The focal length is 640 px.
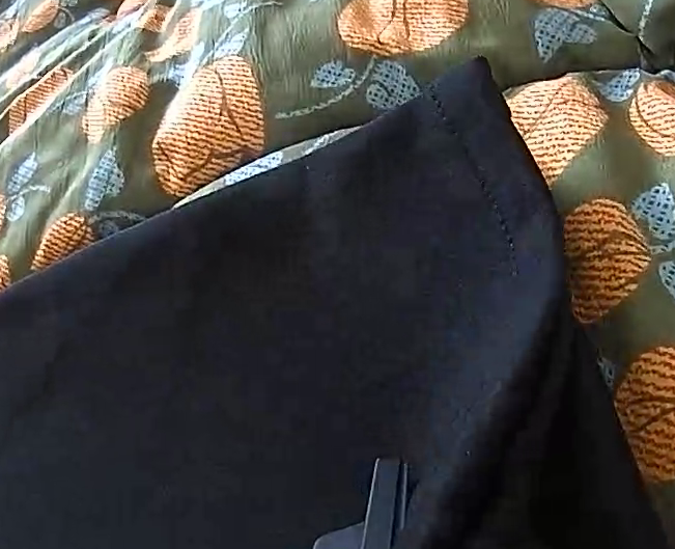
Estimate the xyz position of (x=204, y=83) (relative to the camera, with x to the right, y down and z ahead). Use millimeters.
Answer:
(-47, -65, 209)

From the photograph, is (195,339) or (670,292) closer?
(670,292)

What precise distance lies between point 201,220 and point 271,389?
49 millimetres

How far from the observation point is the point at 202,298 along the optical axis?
0.485 feet

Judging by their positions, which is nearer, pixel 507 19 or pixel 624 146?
pixel 624 146

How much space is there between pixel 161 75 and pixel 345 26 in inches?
3.10

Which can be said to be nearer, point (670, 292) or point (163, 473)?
point (670, 292)

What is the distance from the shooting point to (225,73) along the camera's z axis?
0.678ft

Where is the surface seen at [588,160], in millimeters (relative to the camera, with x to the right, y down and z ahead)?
(57, -27, 137)

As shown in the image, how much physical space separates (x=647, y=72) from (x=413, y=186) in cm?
9.3

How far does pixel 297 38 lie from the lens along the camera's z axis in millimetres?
201

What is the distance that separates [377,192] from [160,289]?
0.059m

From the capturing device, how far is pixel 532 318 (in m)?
0.106

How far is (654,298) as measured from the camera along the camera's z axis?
11.1 cm

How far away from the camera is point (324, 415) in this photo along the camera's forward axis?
12.3 cm

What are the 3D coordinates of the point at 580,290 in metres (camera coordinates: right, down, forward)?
(0.047, 0.003, 0.119)

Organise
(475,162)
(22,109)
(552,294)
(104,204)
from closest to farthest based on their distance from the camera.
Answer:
(552,294), (475,162), (104,204), (22,109)

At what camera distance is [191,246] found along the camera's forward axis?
155 millimetres

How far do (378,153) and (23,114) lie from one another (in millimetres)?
223

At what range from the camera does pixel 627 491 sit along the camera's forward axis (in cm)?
9.3

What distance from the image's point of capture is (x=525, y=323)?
0.349 feet

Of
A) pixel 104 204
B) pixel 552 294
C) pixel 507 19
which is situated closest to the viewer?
pixel 552 294

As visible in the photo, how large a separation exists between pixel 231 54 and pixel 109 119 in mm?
53
